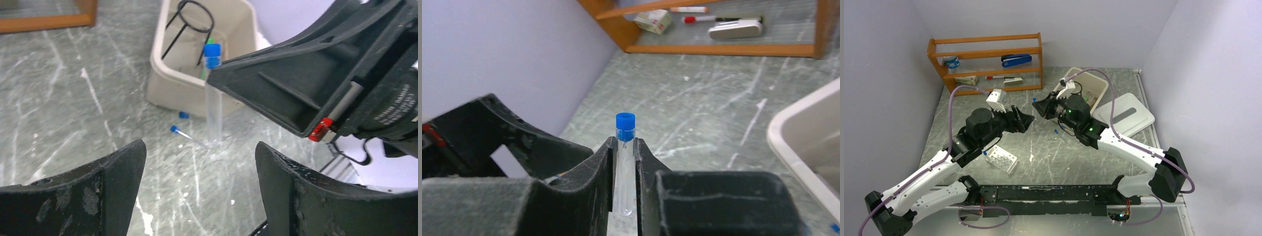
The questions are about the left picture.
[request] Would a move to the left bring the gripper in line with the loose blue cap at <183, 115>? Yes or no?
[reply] yes
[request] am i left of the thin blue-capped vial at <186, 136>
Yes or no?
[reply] no
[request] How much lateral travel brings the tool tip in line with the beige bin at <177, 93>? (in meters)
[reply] 0.05 meters left
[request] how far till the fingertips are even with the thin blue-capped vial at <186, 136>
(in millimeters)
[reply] approx. 176 millimeters
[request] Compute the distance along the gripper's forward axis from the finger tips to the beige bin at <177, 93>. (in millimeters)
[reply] approx. 196 millimeters
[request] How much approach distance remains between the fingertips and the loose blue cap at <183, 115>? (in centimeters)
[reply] approx. 22 centimeters
